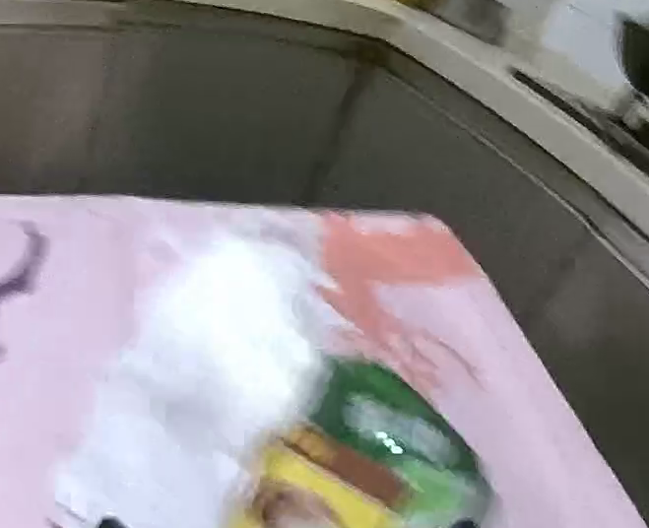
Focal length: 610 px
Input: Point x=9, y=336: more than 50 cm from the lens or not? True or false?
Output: False
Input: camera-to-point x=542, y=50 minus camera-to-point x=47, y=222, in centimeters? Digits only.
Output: 82.8
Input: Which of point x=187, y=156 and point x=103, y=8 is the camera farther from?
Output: point x=187, y=156
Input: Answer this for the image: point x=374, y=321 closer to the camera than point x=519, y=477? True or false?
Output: False
